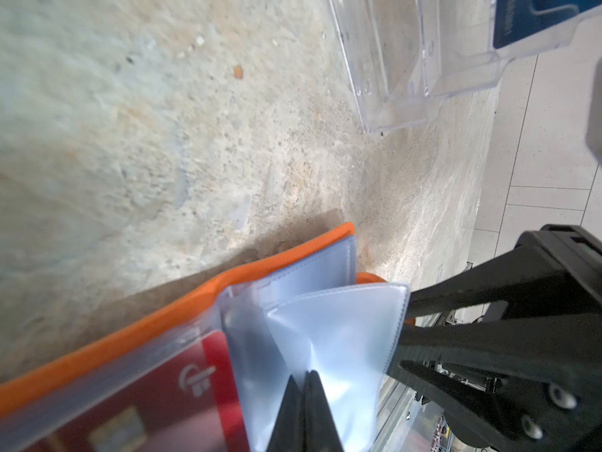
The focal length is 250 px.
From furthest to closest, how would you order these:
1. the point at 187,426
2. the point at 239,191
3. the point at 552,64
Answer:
the point at 552,64 > the point at 239,191 > the point at 187,426

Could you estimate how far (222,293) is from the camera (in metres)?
0.077

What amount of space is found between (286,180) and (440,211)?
266 mm

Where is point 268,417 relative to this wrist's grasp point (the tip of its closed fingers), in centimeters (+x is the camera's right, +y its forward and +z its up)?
(-1.2, 0.1, -1.2)

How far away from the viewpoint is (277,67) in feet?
0.290

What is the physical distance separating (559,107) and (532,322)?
0.650 metres

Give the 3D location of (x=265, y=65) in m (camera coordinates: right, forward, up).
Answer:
(-0.012, 0.085, 0.048)

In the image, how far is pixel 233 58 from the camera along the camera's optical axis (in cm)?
7.6

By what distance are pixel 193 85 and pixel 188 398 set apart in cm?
7.6

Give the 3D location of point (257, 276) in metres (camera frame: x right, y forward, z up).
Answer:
(-0.015, 0.087, -0.017)

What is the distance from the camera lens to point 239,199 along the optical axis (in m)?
0.084

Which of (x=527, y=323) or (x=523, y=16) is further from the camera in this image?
(x=523, y=16)

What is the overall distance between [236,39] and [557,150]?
0.699 meters

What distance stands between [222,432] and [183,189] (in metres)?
0.066

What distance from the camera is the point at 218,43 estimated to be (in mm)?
72

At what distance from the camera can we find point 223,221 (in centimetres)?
8.0

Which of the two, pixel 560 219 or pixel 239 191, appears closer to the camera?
pixel 239 191

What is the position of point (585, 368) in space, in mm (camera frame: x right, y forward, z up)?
(82, 70, -38)

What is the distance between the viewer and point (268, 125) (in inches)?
3.50

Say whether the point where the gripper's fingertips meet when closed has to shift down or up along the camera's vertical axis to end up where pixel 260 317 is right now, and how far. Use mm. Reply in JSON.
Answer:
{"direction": "up", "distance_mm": 26}

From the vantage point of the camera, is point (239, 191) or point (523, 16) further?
point (523, 16)

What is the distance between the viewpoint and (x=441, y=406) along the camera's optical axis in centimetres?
10.5

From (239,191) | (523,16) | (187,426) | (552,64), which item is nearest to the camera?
(187,426)

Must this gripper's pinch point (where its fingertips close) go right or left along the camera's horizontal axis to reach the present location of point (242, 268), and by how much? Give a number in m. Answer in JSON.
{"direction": "left", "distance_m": 0.019}

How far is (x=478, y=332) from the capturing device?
90 millimetres

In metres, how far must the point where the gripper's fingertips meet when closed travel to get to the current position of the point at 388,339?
0.039

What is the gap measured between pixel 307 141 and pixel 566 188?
67.5 centimetres
